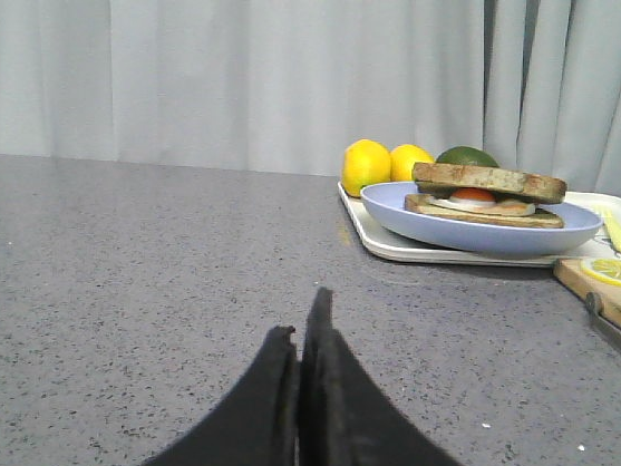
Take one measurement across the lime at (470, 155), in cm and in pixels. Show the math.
True span ≈ 6.1 cm
Edges: (441, 154), (492, 157)
Span in the image = √((492 - 441)² + (157 - 154)²) = 51 px
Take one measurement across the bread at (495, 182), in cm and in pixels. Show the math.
True span ≈ 13.7 cm
Edges: (414, 177), (565, 188)
Span in the image = √((565 - 414)² + (188 - 177)²) = 151 px
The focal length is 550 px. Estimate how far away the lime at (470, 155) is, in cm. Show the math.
Distance from the camera = focal length · true span / span in the image = 550 · 6.1 / 51 = 65.8 cm
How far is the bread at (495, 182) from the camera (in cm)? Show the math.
Distance from the camera = focal length · true span / span in the image = 550 · 13.7 / 151 = 49.9 cm
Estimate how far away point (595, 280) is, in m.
0.42
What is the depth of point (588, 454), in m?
0.26
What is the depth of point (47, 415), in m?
0.25
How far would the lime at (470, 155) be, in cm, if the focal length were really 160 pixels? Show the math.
Distance from the camera = focal length · true span / span in the image = 160 · 6.1 / 51 = 19.1 cm
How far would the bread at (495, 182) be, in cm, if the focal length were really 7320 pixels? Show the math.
Distance from the camera = focal length · true span / span in the image = 7320 · 13.7 / 151 = 664.1 cm
